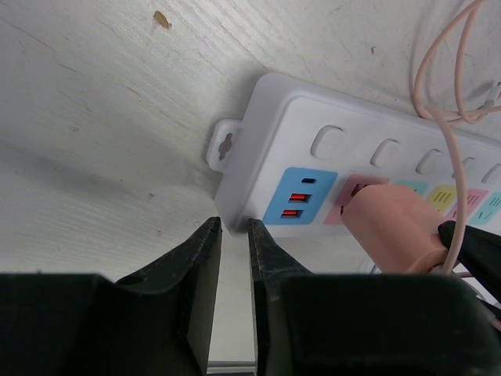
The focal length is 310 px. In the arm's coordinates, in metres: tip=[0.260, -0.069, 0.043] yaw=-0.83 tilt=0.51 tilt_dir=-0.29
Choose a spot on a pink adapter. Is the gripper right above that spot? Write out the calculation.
Pink adapter: at (388, 218)
Going straight down, the gripper lands at: (232, 223)
Error right in the picture ≈ 0.062 m
Error up in the picture ≈ 0.010 m
Picture right, in the arm's axes = (cos(yaw), sin(yaw)) = (cos(-0.83), sin(-0.83)) = (0.675, -0.738)
Picture up, in the arm's axes = (-sin(yaw), cos(yaw)) = (0.738, 0.675)
Move = error right · picture right + error up · picture up = 0.062 · (0.675, -0.738) + 0.010 · (0.738, 0.675) = (0.049, -0.039) m
Goal = tip + move = (0.260, -0.069) + (0.049, -0.039) = (0.309, -0.108) m
Distance to move = √(0.049² + (-0.039)²) = 0.063 m
Lined up (within 0.02 m)? 0.063 ≥ 0.02, so no
